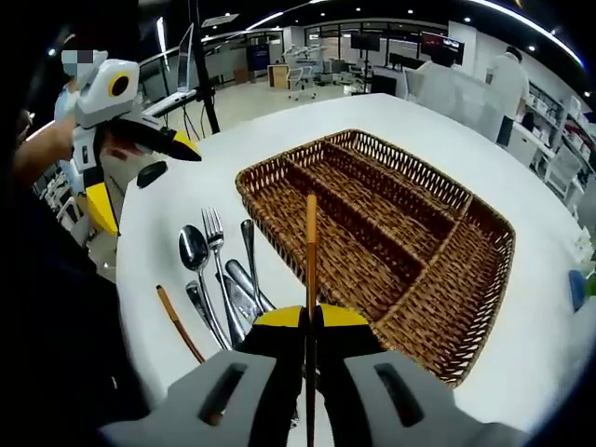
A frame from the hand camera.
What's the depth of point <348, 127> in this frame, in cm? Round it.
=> 49 centimetres
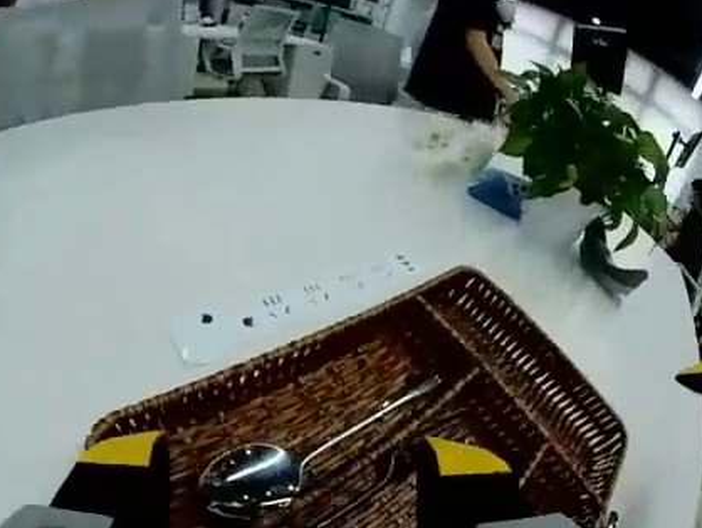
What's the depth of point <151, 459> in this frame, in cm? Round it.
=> 8 centimetres
